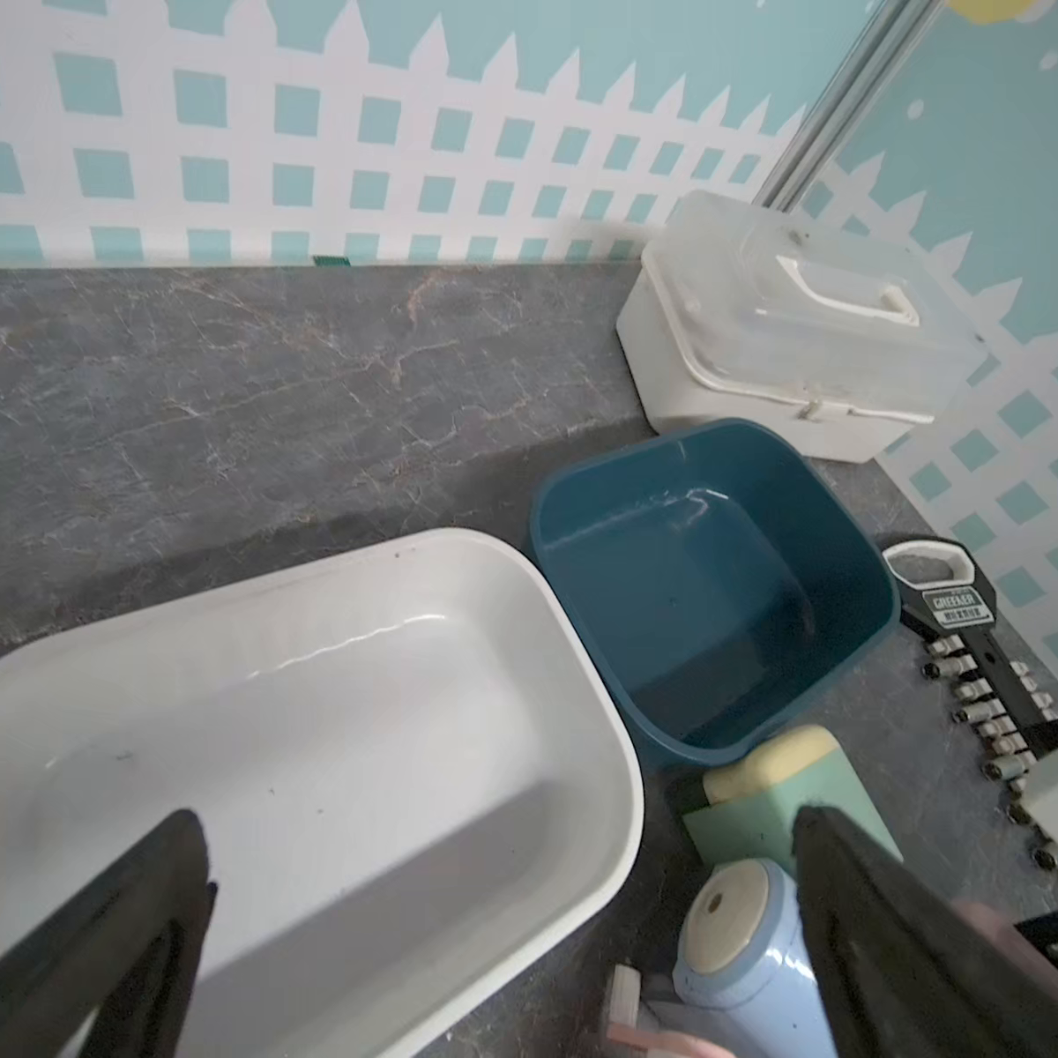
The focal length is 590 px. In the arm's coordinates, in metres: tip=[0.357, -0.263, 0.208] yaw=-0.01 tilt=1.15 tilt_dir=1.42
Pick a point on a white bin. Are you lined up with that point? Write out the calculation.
White bin: at (788, 324)
Going straight down, the gripper lands at: (346, 941)
Offset right in the picture ≈ 0.238 m
Offset up in the picture ≈ 0.328 m
Picture right, in the arm's axes = (cos(yaw), sin(yaw)) = (cos(-0.01), sin(-0.01)) = (1.000, -0.010)
Picture up, in the arm's axes = (-sin(yaw), cos(yaw)) = (0.010, 1.000)
Move = offset right × picture right + offset up × picture up = 0.238 × (1.000, -0.010) + 0.328 × (0.010, 1.000) = (0.241, 0.326) m
Target = tip + move = (0.357, -0.263) + (0.241, 0.326) = (0.598, 0.063) m
Distance to move = √(0.241² + 0.326²) = 0.405 m
Lined up (within 0.02 m)? 0.405 ≥ 0.02, so no
